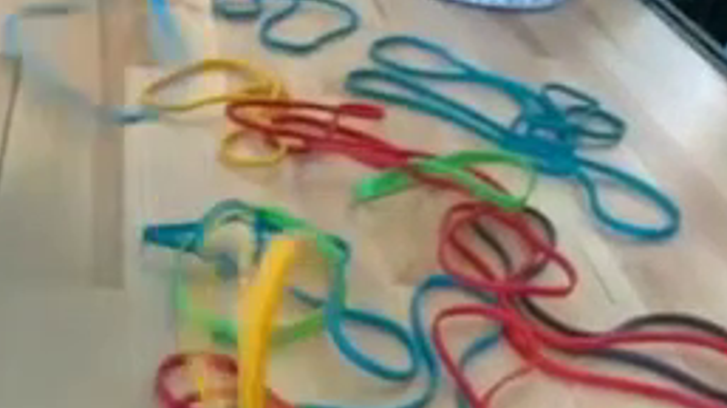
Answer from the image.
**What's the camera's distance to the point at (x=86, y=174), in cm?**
I'd say 31.5 cm.

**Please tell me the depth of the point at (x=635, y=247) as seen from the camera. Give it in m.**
Depth: 0.363 m.

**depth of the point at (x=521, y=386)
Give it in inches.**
I'd say 11.0 in.

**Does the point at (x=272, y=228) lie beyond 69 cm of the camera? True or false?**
false

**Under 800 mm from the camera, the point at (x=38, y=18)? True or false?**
true

